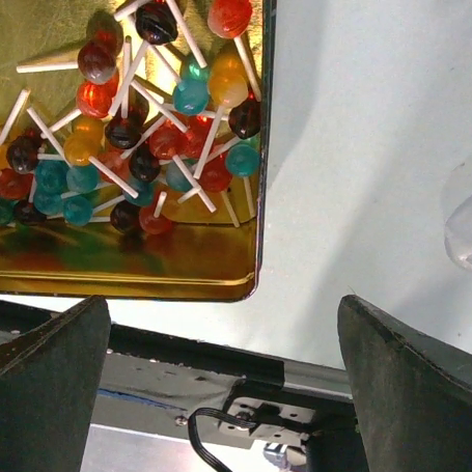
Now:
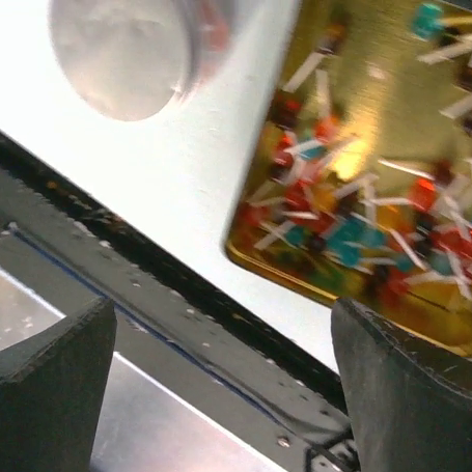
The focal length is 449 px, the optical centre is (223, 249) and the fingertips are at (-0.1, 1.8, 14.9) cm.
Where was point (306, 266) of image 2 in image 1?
[47, 241]
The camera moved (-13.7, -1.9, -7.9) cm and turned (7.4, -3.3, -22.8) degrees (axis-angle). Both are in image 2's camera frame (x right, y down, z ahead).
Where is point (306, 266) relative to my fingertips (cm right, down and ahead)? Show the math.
Same point in image 1: (47, 241)
Lens distortion: small
Without the rotation = (47, 241) rotated by (-7.4, 3.3, 22.8) degrees = (81, 236)
Parallax in x = 81 − 306 = -225 px
Pixels from centre = 81 − 223 = -142 px
Depth = (focal length × move right − pixels from centre × move ahead) / parallax = (449 × (-13.7) − (-142) × (-7.9)) / (-225) = (-6151.3 − 1121.8) / (-225) = -7273.1 / (-225) = 32.3 cm
Right of the camera = (x − centre x) × depth / focal length = (306 − 223) × 32.3 / 449 = 6.0 cm
Down from the camera = (y − centre y) × depth / focal length = (266 − 249) × 32.3 / 449 = 1.2 cm
From the fingertips = (right, down, depth) − fingertips = (6.0, 1.2, 32.3) − (-0.1, 1.8, 14.9) = (6.1, -0.6, 17.4) cm
Between the fingers? no
